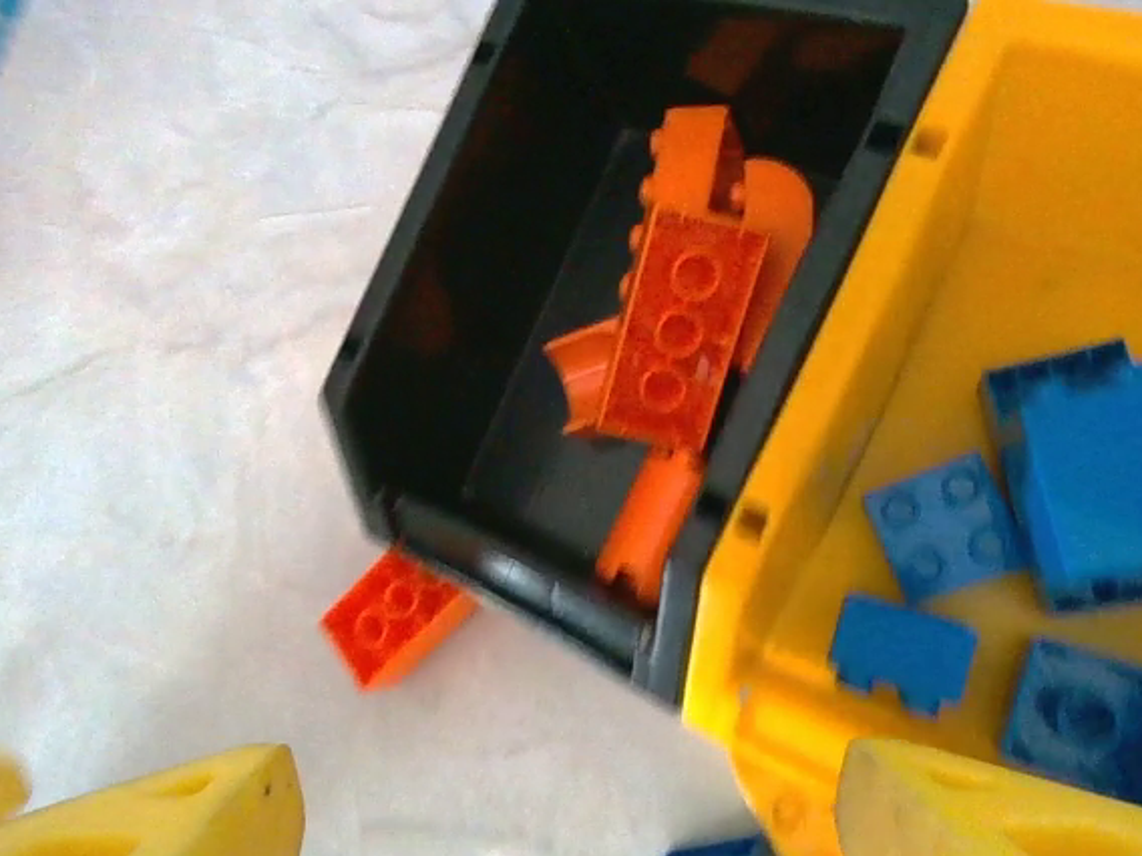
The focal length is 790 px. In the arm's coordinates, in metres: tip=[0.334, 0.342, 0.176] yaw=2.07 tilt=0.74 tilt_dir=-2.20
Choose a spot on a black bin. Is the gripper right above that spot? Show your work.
Black bin: at (507, 256)
Spot straight below the gripper: (732, 708)
Error right in the image ≈ -0.065 m
Error up in the image ≈ 0.139 m
Image right, in the arm's axes = (cos(yaw), sin(yaw)) = (cos(2.07), sin(2.07)) = (-0.479, 0.878)
Image up, in the arm's axes = (-sin(yaw), cos(yaw)) = (-0.878, -0.479)
Move = error right · image right + error up · image up = -0.065 · (-0.479, 0.878) + 0.139 · (-0.878, -0.479) = (-0.091, -0.124) m
New position = tip + move = (0.334, 0.342) + (-0.091, -0.124) = (0.243, 0.218) m
Length of the move = √((-0.091)² + (-0.124)²) = 0.154 m
Lined up (within 0.02 m)? 0.154 ≥ 0.02, so no
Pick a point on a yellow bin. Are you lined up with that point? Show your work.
Yellow bin: at (1038, 230)
Spot straight below the gripper: (732, 708)
Error right in the image ≈ 0.087 m
Error up in the image ≈ 0.126 m
Image right, in the arm's axes = (cos(yaw), sin(yaw)) = (cos(2.07), sin(2.07)) = (-0.479, 0.878)
Image up, in the arm's axes = (-sin(yaw), cos(yaw)) = (-0.878, -0.479)
Move = error right · image right + error up · image up = 0.087 · (-0.479, 0.878) + 0.126 · (-0.878, -0.479) = (-0.152, 0.016) m
New position = tip + move = (0.334, 0.342) + (-0.152, 0.016) = (0.182, 0.358) m
Length of the move = √((-0.152)² + 0.016²) = 0.153 m
Lined up (within 0.02 m)? 0.153 ≥ 0.02, so no
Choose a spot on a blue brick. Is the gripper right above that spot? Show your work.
Blue brick: at (1092, 724)
Spot straight below the gripper: (732, 708)
Error right in the image ≈ 0.081 m
Error up in the image ≈ -0.004 m
Image right, in the arm's axes = (cos(yaw), sin(yaw)) = (cos(2.07), sin(2.07)) = (-0.479, 0.878)
Image up, in the arm's axes = (-sin(yaw), cos(yaw)) = (-0.878, -0.479)
Move = error right · image right + error up · image up = 0.081 · (-0.479, 0.878) + (-0.004) · (-0.878, -0.479) = (-0.035, 0.073) m
New position = tip + move = (0.334, 0.342) + (-0.035, 0.073) = (0.299, 0.415) m
Length of the move = √((-0.035)² + 0.073²) = 0.081 m
Lined up (within 0.02 m)? 0.081 ≥ 0.02, so no
